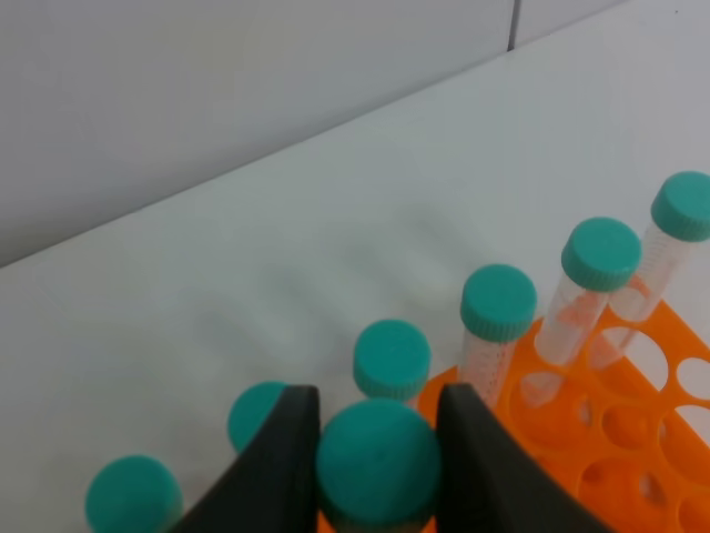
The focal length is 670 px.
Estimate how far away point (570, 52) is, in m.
0.455
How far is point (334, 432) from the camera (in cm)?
10.5
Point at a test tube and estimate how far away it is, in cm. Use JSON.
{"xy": [377, 464], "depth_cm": 10.2}
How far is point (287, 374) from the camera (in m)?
0.302
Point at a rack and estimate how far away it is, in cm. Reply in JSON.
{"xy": [620, 443], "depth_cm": 24.0}
